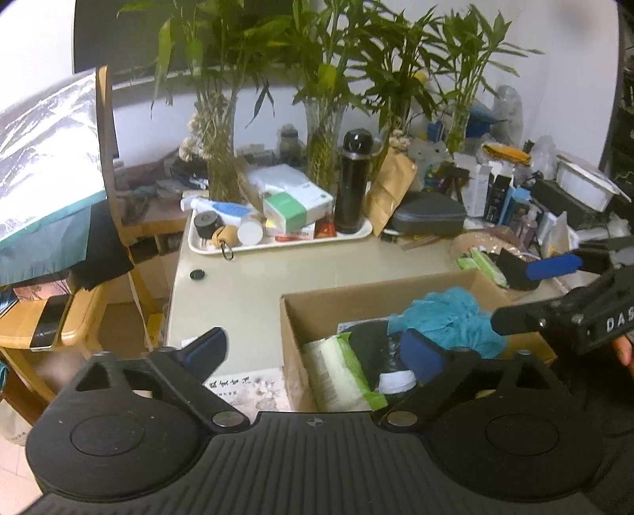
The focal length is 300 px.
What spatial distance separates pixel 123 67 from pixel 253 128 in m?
0.635

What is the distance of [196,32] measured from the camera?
43.8 cm

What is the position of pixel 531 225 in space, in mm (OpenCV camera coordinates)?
(592, -105, 635)

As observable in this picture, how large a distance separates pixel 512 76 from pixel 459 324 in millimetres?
1616

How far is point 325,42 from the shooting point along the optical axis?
530 mm

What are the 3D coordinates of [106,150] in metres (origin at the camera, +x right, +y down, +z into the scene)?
(-0.543, -0.296, 0.585)

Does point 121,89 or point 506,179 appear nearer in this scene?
point 506,179

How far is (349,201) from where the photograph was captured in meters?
0.654

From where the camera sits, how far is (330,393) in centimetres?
25.1

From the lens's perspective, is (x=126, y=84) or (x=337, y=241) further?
(x=126, y=84)

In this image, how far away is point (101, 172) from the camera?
1.640 feet

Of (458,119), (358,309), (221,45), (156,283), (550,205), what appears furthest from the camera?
(156,283)

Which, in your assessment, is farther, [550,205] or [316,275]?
[550,205]

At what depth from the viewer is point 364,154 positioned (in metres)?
0.583

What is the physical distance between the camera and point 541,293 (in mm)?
565

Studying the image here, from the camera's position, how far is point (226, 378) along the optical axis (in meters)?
0.388

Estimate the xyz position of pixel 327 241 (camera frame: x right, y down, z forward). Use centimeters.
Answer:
(3.0, -5.1, 67.6)

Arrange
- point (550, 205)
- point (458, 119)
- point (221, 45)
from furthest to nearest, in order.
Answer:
point (458, 119) > point (550, 205) > point (221, 45)

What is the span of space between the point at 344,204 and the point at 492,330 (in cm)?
46.1

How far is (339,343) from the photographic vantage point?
29.4 centimetres

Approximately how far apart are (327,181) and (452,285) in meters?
0.491

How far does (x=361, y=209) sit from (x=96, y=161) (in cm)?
63.4

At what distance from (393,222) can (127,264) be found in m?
0.685
